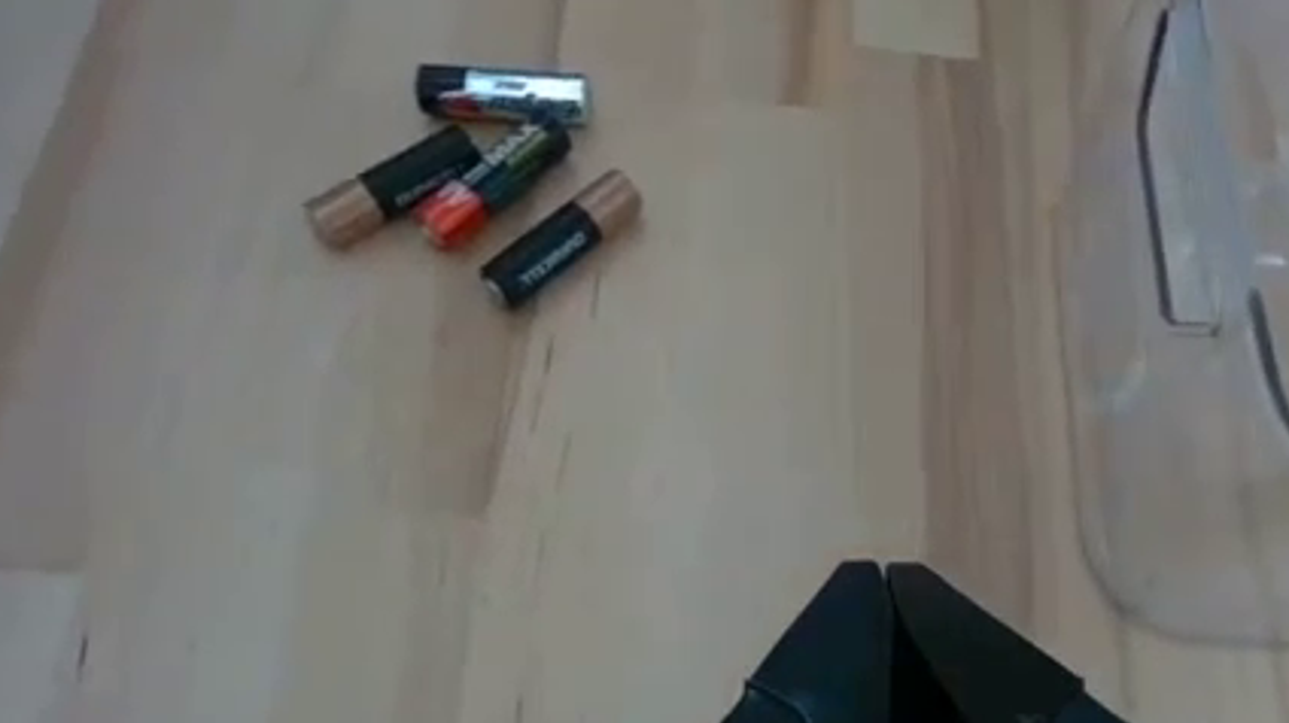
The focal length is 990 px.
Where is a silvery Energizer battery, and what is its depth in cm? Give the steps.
Pixel: (460, 89)
Opposite edges: (414, 89), (587, 101)
Size in pixels = √((587 - 414)² + (101 - 89)²) = 173 px
True size ≈ 4.9 cm
Distance from the camera = focal length × true size / size in pixels = 990 × 4.9 / 173 = 28.0 cm
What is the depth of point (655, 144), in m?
0.292
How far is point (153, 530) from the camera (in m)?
0.234
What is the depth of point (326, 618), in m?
0.230
